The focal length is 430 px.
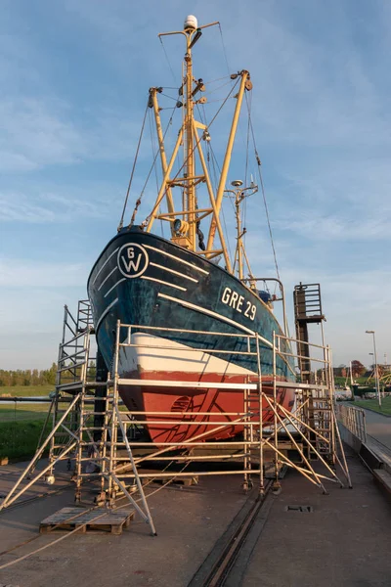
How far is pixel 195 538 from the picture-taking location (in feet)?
21.6

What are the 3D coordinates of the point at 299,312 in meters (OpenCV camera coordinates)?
(3.90, 0.71, 16.14)

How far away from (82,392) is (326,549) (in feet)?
17.1

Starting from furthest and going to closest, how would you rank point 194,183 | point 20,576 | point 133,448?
point 194,183 → point 133,448 → point 20,576

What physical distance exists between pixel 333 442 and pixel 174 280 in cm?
675

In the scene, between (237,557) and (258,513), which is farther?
(258,513)

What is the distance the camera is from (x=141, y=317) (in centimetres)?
975

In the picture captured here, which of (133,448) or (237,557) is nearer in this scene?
(237,557)

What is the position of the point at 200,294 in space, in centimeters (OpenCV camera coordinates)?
(13, 4, 1038)

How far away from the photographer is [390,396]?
62594 mm

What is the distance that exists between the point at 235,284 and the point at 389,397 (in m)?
56.6

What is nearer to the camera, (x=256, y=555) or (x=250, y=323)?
(x=256, y=555)

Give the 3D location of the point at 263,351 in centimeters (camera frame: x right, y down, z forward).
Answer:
(193, 165, 1223)

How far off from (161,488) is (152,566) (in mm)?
5041

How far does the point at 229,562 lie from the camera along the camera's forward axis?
5.56 meters

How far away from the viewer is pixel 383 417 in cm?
2858

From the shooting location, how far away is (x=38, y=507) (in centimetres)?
894

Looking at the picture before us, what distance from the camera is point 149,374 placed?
30.9ft

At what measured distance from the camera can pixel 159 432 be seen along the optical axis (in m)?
9.77

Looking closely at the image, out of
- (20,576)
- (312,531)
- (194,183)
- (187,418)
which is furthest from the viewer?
(194,183)

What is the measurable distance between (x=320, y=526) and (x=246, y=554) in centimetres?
197

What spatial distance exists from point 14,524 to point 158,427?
3.38 meters

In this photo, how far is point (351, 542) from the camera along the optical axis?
6.41 metres
